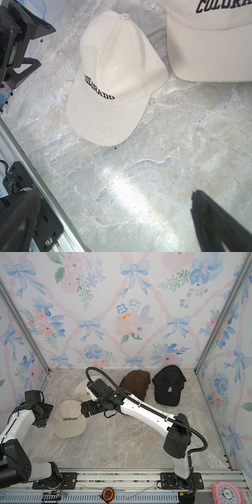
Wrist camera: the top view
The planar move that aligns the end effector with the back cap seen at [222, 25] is six inches right and three inches up.
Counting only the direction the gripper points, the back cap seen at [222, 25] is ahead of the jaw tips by eight inches.
